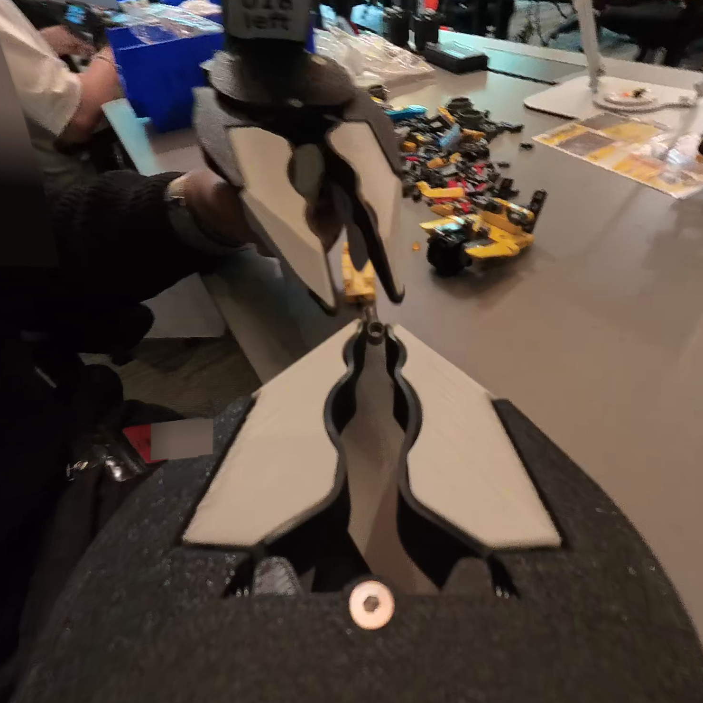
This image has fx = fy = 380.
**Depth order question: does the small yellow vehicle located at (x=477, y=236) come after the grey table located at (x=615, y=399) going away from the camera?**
Yes

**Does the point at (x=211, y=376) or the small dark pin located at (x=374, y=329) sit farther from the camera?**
point at (x=211, y=376)

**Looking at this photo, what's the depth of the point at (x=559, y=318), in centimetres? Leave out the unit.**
24.8

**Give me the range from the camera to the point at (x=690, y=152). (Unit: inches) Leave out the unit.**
14.7

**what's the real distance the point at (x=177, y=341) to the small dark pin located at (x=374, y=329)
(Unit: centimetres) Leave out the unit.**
139.9

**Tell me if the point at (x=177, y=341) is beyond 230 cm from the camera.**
No

